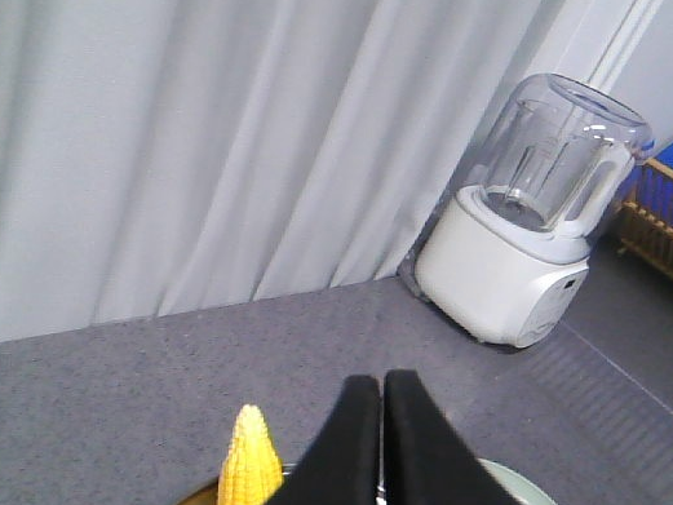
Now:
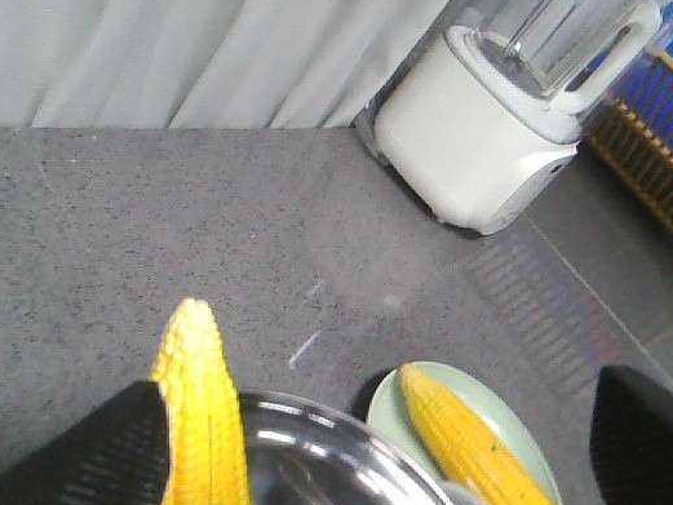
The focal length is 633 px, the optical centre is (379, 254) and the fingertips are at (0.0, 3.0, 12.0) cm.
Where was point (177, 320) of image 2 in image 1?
[240, 417]
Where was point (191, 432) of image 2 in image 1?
[251, 480]
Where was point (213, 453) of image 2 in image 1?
[264, 492]
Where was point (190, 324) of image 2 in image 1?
[247, 419]
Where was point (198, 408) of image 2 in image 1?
[254, 466]
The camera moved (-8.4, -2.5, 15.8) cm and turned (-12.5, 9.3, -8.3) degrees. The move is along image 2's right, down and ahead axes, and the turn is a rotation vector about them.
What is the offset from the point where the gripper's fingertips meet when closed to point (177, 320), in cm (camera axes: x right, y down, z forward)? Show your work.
In image 1: (240, 417)
Lens distortion: small
With the camera's turn undone = (240, 417) rotated by (12.5, -9.3, 8.3) degrees = (120, 251)
Shift in y = 251 − 320 = -69 px
Pixels from centre = 251 − 254 = -3 px
Depth = (focal length × move down − pixels from centre × move ahead) ÷ shift = (633 × (-2.5) − (-3) × 15.8) ÷ (-69) = (-1582.5 − (-47.4)) ÷ (-69) = -1535.1 ÷ (-69) = 22.2 cm
Right of the camera = (x − centre x) × depth ÷ focal length = (177 − 379) × 22.2 ÷ 633 = -7.1 cm
Down from the camera = (y − centre y) × depth ÷ focal length = (320 − 254) × 22.2 ÷ 633 = 2.3 cm
Offset = (right, down, depth) − fingertips = (-7.1, 2.3, 22.2) − (0.0, 3.0, 12.0) = (-7.1, -0.7, 10.2) cm
Between the fingers? no
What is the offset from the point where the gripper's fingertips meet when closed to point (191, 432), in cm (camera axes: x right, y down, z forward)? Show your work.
In image 1: (251, 480)
Lens distortion: small
With the camera's turn undone = (251, 480) rotated by (12.5, -9.3, 8.3) degrees = (127, 313)
Shift in y = 313 − 432 = -119 px
Pixels from centre = 313 − 254 = 59 px
Depth = (focal length × move down − pixels from centre × move ahead) ÷ shift = (633 × (-2.5) − 59 × 15.8) ÷ (-119) = (-1582.5 − 932.2) ÷ (-119) = -2514.7 ÷ (-119) = 21.1 cm
Right of the camera = (x − centre x) × depth ÷ focal length = (191 − 379) × 21.1 ÷ 633 = -6.3 cm
Down from the camera = (y − centre y) × depth ÷ focal length = (432 − 254) × 21.1 ÷ 633 = 5.9 cm
Offset = (right, down, depth) − fingertips = (-6.3, 5.9, 21.1) − (0.0, 3.0, 12.0) = (-6.3, 2.9, 9.1) cm
Between the fingers? no
